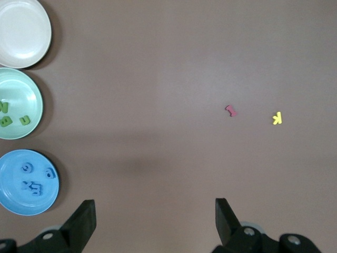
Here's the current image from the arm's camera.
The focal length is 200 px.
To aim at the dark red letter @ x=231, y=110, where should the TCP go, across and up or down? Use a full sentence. In its own frame, the gripper should go toward the dark red letter @ x=231, y=110 by 18.5cm to the right and 6.0cm up.
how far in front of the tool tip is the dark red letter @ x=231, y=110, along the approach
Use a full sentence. Counting only the direction the gripper points, the dark red letter @ x=231, y=110 is ahead of the jaw tips by 40.4cm.
